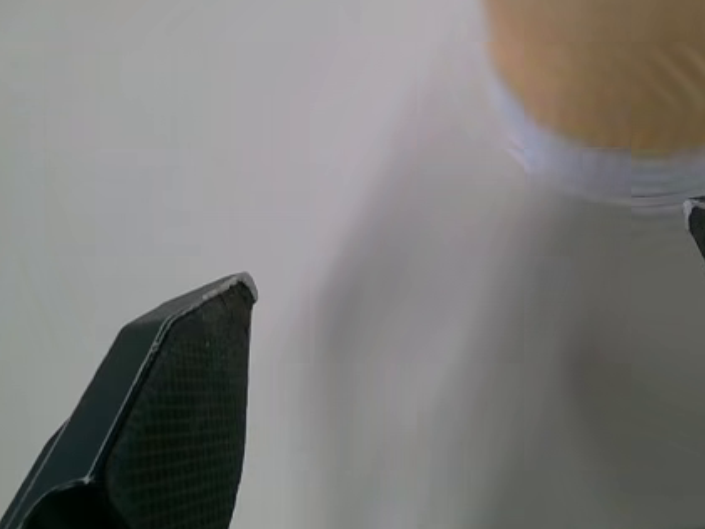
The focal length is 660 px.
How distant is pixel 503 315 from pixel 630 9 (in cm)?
6.7

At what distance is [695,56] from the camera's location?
0.318ft

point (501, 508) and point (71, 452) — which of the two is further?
point (501, 508)

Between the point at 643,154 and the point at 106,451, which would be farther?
the point at 643,154

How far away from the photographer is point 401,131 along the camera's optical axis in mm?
164

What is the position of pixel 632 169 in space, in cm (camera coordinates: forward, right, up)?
(11.7, 5.1, 1.7)

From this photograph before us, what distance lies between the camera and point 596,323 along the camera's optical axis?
5.07 inches

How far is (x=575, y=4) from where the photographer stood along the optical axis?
90 mm

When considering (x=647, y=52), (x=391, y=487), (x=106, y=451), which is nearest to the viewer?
(x=106, y=451)

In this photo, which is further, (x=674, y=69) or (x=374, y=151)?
(x=374, y=151)

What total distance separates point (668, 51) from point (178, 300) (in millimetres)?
82

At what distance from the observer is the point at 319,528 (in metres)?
0.13

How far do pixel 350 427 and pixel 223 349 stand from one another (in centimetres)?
5.4

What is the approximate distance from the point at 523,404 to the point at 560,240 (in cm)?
3.6

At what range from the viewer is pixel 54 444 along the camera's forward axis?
0.219 feet

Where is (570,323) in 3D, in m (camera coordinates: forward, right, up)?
(0.131, 0.044, -0.012)

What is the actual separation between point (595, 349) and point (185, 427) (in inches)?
3.26

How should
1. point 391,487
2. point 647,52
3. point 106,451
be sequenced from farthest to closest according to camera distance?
point 391,487
point 647,52
point 106,451

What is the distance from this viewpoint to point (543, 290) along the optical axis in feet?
0.45

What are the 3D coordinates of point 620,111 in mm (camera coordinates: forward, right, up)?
(107, 45, 26)

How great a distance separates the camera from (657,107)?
10.6cm

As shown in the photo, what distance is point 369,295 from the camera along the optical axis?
0.15 meters
